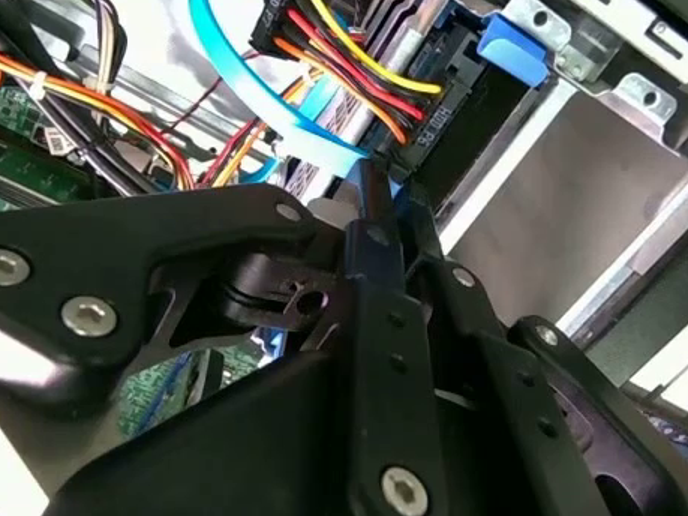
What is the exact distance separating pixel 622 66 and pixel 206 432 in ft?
0.425

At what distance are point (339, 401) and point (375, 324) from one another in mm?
15

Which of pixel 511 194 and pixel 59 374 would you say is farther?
pixel 511 194

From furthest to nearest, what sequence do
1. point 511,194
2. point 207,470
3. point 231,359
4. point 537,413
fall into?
point 231,359 > point 511,194 > point 537,413 > point 207,470

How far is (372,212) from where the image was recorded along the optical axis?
0.128 meters

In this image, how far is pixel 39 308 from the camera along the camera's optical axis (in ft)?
0.228

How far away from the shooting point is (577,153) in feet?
0.777

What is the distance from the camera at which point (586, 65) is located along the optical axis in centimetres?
14.3

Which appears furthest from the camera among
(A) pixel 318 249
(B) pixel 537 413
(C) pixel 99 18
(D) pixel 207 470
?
(C) pixel 99 18

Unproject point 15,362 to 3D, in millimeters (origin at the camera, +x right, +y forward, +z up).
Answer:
(-37, 67, -12)

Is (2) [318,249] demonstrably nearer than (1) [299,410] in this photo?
No

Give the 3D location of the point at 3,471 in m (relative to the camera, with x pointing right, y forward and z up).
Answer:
(-0.039, 0.068, -0.024)

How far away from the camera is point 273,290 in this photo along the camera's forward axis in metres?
0.111

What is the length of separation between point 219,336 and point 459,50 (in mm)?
90

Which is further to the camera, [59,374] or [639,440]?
[639,440]

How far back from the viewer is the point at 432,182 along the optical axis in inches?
6.32

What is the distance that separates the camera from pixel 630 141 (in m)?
0.204

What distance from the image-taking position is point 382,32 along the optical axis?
0.614 feet

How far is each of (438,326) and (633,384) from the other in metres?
0.354

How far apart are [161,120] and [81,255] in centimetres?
24.0

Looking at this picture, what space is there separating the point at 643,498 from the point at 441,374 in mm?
37

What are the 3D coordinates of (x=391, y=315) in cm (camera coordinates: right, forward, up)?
(0.8, 9.4, -0.9)

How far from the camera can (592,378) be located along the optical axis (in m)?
0.111
